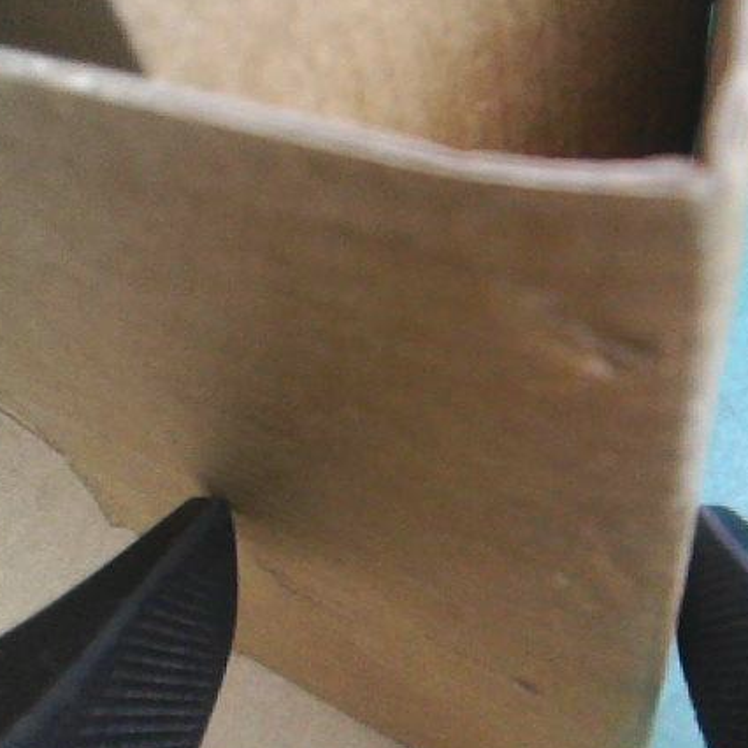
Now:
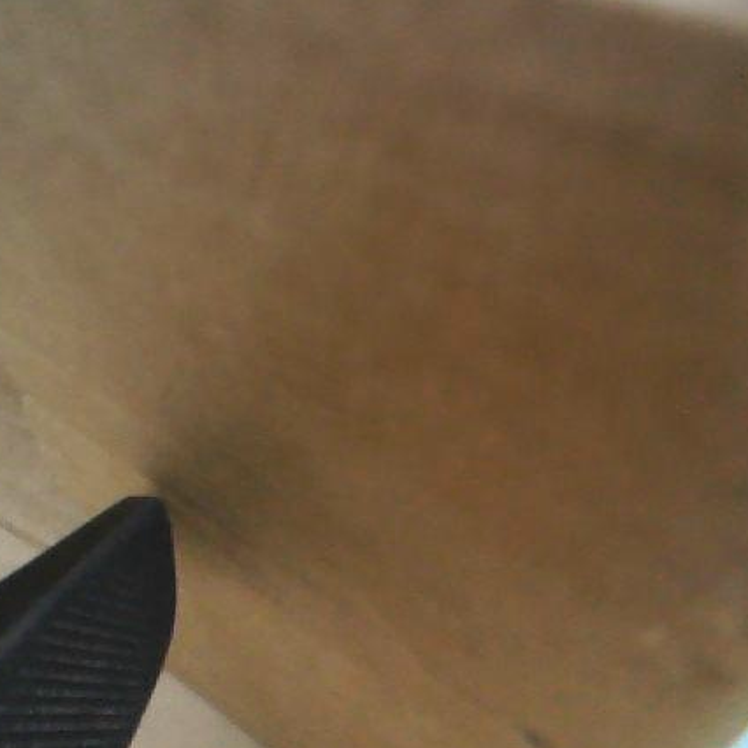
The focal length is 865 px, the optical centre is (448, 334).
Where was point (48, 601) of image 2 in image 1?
on the gripper
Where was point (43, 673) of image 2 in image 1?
on the gripper
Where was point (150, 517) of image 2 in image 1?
on the gripper
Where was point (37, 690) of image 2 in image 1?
on the gripper
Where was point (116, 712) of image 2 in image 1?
on the gripper
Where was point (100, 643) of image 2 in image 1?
on the gripper
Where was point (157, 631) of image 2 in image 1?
on the gripper
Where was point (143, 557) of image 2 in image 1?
on the gripper
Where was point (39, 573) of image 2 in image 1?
on the gripper
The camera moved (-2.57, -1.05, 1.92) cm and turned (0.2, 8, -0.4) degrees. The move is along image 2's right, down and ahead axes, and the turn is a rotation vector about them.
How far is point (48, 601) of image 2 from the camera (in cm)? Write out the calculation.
In image 1: it moves with the camera, so can't triangulate
Depth by eye ≈ 8.9 cm
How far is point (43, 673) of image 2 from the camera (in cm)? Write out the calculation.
In image 1: it moves with the camera, so can't triangulate
Depth by eye ≈ 8.7 cm
